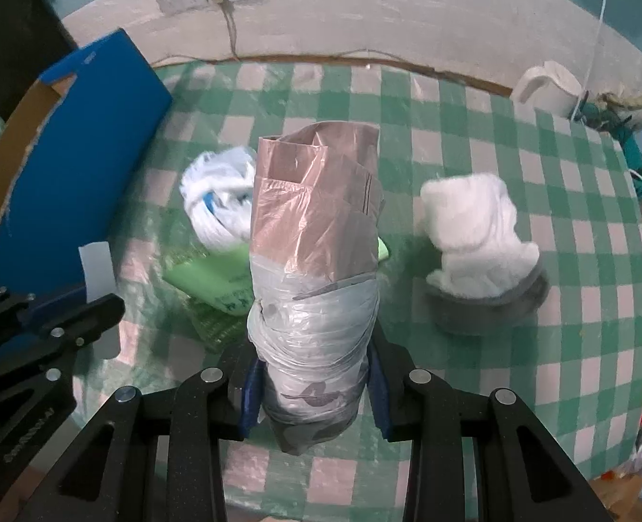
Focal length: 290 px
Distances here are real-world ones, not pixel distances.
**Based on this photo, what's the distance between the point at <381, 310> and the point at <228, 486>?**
Somewhere around 17.8 cm.

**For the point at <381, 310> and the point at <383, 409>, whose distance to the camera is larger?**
That's the point at <381, 310>.

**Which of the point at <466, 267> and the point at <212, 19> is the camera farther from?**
It's the point at <212, 19>.

